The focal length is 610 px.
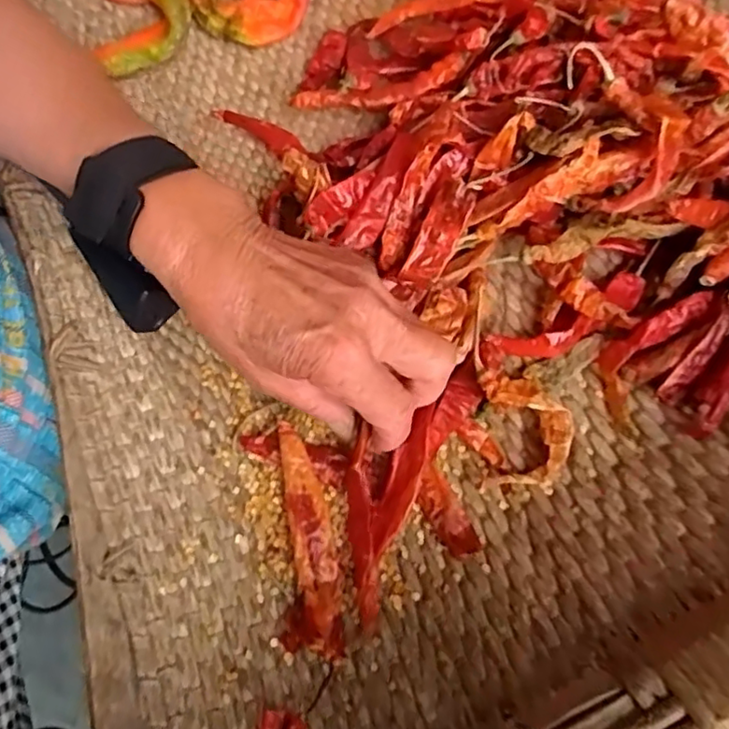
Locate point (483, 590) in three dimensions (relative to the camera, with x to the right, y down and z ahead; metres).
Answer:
(0.050, 0.101, 0.294)

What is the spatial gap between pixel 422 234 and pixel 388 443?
121 millimetres

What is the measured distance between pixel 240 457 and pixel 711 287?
25.2cm

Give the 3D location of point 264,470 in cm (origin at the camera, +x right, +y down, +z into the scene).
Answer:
(-5.3, 5.3, 30.8)

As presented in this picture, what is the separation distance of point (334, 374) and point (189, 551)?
0.385 feet

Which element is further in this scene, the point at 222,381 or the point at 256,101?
the point at 256,101

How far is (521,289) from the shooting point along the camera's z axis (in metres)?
0.36

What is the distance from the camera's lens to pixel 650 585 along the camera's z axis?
0.911ft

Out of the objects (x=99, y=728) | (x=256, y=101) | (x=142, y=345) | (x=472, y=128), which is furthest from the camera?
(x=256, y=101)

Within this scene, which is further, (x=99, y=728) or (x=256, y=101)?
(x=256, y=101)

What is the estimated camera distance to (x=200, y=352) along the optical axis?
0.33 meters

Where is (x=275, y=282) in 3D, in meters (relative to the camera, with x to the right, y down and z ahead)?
(-0.039, -0.035, 0.248)

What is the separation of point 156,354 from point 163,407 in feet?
0.10

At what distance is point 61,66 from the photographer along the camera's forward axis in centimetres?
25.3

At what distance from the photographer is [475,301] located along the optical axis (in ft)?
1.09

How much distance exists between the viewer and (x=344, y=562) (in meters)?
0.30

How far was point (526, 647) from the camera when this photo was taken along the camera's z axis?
0.27 m

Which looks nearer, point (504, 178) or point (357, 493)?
point (357, 493)

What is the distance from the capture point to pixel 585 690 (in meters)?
0.26

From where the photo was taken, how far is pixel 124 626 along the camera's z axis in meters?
0.27

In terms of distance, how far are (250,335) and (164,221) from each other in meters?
0.06

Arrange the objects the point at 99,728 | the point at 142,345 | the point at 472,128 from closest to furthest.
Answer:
the point at 99,728 → the point at 142,345 → the point at 472,128

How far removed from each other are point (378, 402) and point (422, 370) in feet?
0.08
